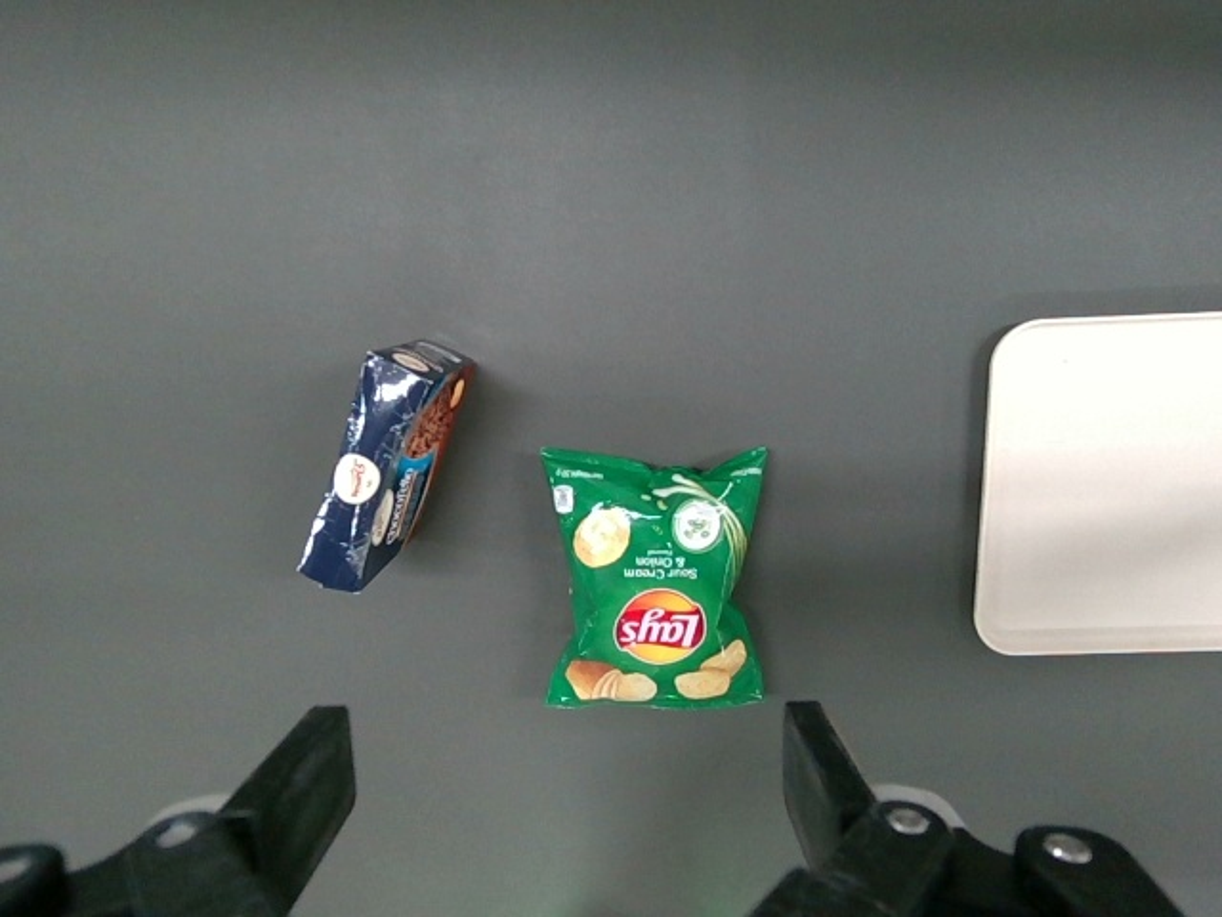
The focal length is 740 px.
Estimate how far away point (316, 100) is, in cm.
50.5
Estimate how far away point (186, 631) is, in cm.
59.0
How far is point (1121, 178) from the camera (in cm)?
51.4
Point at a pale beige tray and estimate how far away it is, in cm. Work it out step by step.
Position in the image: (1100, 511)
Endpoints: (1097, 318), (1097, 652)
Apparent size = 652 - 318 = 334 px
Actual size ≈ 26.1 cm
Depth = focal length · actual size / apparent size = 740 · 26.1 / 334 = 57.8 cm
